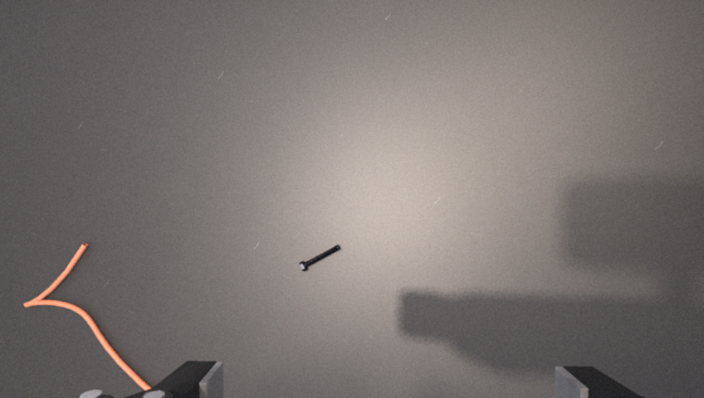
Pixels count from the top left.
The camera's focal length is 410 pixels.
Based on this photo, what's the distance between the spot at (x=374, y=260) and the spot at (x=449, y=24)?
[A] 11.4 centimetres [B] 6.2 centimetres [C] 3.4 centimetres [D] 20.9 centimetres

D

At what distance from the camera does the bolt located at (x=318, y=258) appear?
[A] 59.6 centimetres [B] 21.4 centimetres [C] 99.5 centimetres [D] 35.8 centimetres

D

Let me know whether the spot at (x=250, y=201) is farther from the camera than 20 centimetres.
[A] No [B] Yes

B

